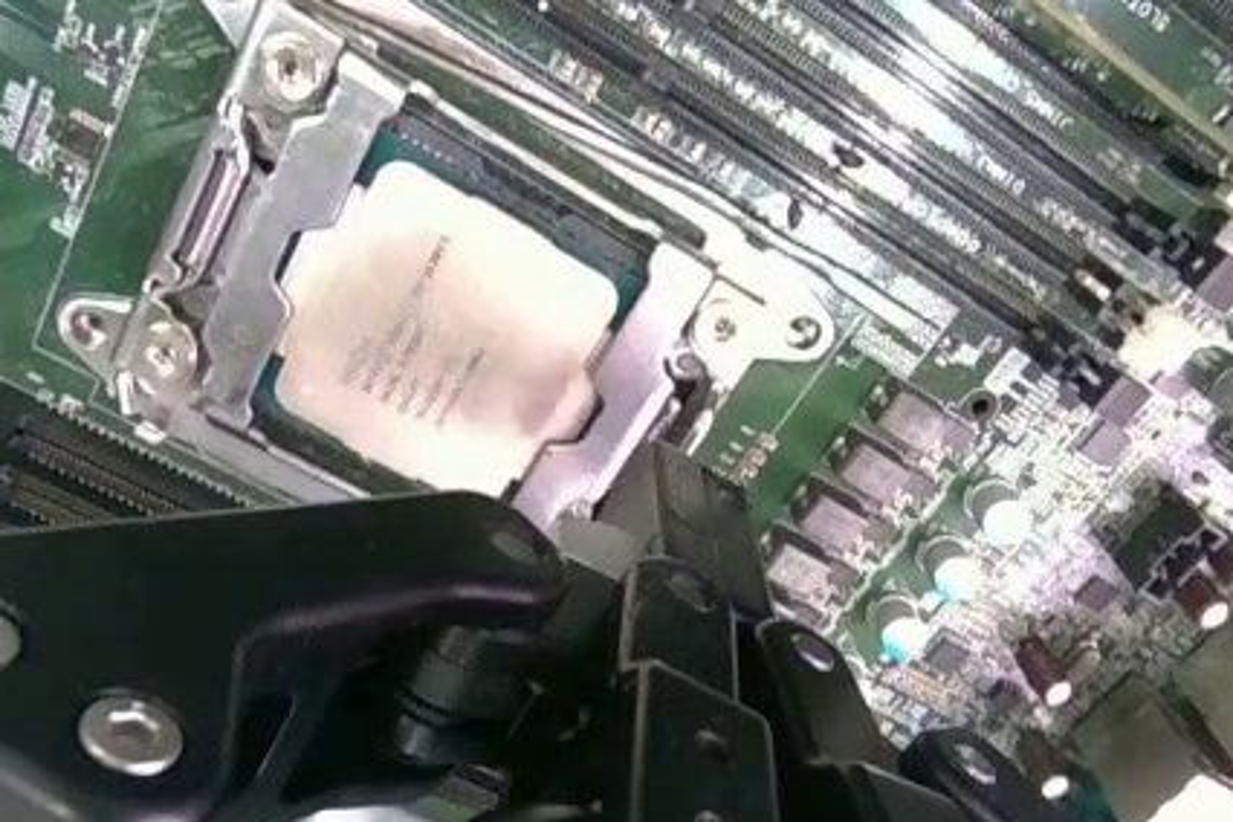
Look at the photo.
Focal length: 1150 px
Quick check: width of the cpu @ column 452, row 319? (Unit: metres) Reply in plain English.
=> The true width of the cpu @ column 452, row 319 is 0.048m.
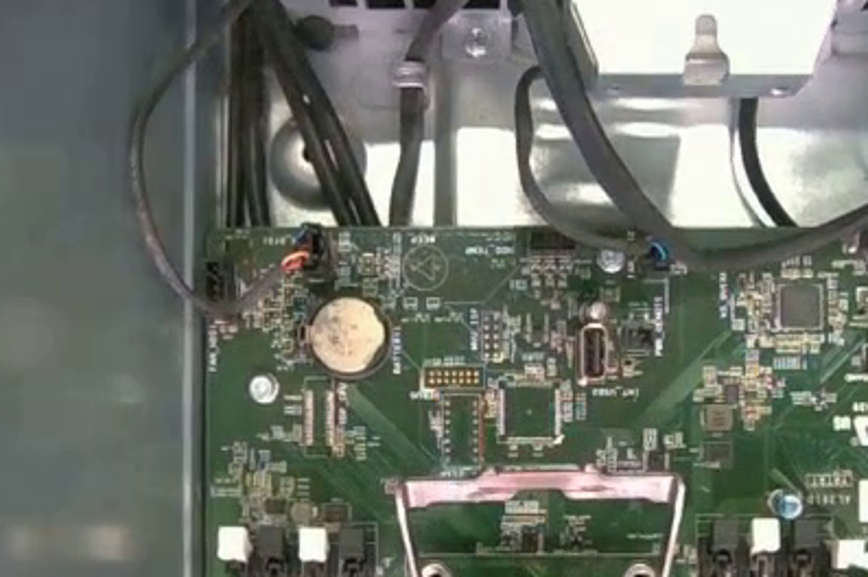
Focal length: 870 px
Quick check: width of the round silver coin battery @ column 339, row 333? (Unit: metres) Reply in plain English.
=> The true width of the round silver coin battery @ column 339, row 333 is 0.020m.
